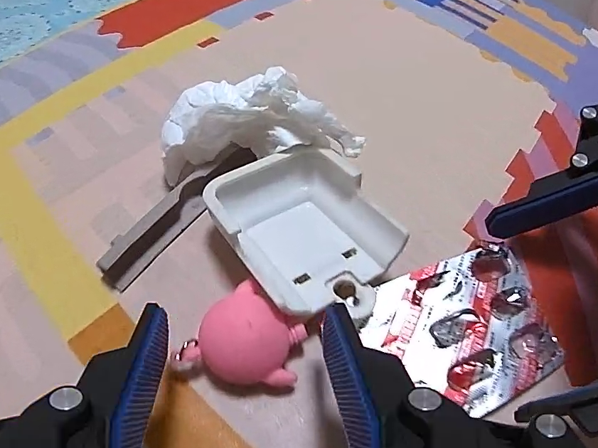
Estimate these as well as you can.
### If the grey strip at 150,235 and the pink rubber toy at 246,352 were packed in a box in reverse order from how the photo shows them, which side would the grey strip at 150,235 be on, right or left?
right

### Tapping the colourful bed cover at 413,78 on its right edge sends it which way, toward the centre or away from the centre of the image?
toward the centre

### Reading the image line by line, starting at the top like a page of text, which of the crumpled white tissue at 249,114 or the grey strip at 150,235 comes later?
the grey strip

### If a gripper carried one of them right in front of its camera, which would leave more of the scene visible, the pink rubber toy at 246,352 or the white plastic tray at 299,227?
the pink rubber toy

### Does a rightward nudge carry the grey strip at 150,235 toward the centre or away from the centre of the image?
toward the centre

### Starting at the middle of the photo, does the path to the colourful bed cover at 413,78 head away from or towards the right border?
towards

